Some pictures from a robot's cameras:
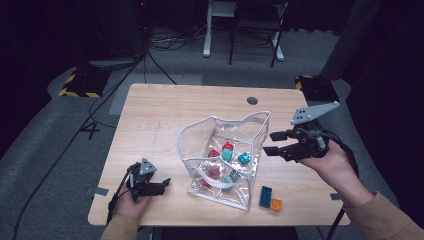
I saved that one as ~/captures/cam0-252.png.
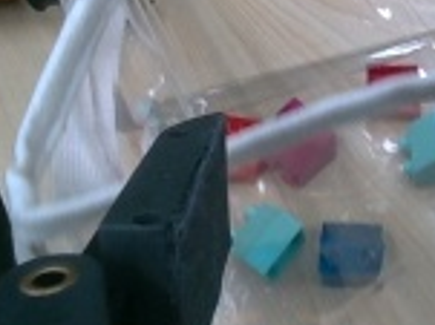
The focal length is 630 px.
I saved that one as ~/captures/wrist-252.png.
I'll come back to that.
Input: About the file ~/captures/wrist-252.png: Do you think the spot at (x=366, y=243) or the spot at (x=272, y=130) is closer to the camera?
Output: the spot at (x=272, y=130)
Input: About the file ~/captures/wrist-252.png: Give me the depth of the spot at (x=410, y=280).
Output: The spot at (x=410, y=280) sits about 324 millimeters away.
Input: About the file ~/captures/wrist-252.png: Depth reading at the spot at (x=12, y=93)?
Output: Around 434 millimeters.
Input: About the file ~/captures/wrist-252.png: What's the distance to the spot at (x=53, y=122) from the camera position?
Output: Roughly 173 millimeters.
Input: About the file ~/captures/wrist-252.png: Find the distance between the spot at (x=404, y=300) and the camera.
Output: That's 321 millimeters.
